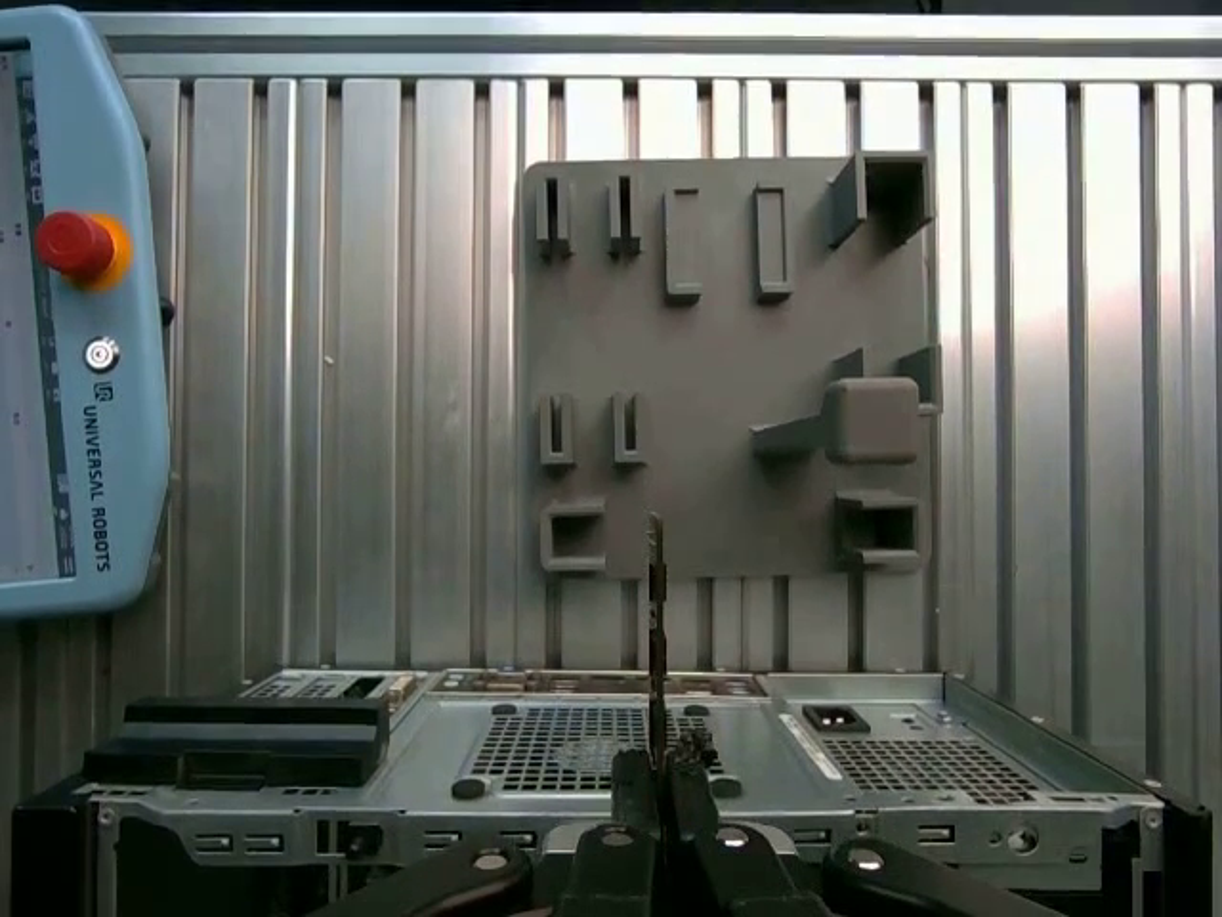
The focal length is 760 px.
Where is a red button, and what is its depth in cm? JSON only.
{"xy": [73, 243], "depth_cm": 33.8}
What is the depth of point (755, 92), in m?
0.40
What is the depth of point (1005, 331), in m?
0.40
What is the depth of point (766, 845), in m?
0.11
